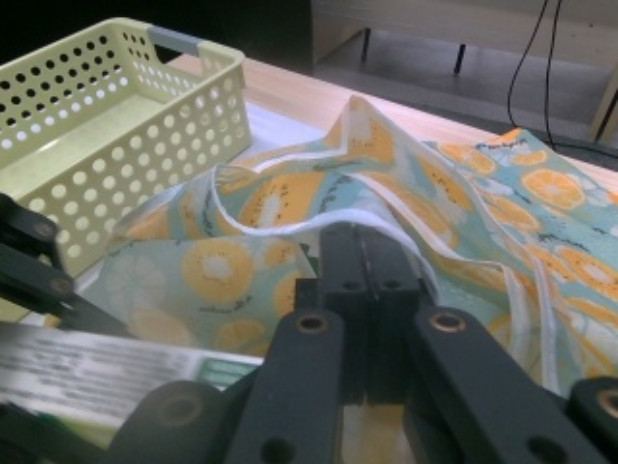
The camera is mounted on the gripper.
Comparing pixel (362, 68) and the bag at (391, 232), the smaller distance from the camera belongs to the bag at (391, 232).
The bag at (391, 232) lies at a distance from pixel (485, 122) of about 156 centimeters.
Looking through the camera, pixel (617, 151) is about 130 centimeters away.
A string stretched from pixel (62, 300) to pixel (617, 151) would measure 159 centimeters.
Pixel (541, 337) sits 15 centimeters from the camera.
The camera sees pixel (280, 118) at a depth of 42 centimeters.
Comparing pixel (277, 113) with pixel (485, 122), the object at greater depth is pixel (485, 122).
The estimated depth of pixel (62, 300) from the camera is 15 centimeters.
